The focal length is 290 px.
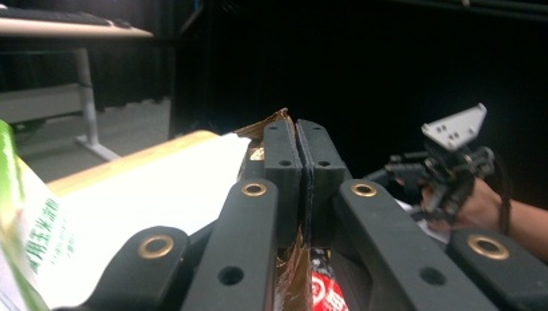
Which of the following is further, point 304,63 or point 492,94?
point 304,63

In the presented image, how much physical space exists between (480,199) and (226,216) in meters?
0.434

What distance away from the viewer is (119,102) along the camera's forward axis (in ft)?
7.383

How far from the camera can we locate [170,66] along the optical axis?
2505 mm

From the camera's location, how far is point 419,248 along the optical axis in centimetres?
5.6

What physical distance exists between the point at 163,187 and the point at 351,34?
36.84 inches

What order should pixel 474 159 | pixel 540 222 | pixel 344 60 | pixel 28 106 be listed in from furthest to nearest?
pixel 28 106
pixel 344 60
pixel 540 222
pixel 474 159

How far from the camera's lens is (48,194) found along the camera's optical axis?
0.218m

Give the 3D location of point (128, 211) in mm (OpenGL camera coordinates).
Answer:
(-195, -75, -388)

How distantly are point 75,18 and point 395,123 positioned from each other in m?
1.479

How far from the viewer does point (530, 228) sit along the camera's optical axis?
0.396 meters

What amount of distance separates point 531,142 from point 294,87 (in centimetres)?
84.3

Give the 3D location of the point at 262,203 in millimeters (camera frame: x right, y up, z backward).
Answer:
(-3, -12, -71)

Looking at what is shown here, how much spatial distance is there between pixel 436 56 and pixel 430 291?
109.8 centimetres

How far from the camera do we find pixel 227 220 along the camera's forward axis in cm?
6.5

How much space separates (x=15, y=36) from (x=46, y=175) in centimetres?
82.9

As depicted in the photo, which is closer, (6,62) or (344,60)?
(344,60)

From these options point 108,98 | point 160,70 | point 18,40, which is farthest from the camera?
point 160,70

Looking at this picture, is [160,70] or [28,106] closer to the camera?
[28,106]

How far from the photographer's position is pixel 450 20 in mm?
908

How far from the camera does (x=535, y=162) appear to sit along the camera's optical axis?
0.883m

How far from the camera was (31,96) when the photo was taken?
141.7 centimetres

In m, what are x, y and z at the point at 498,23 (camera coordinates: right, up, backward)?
(0.662, 0.390, -0.847)
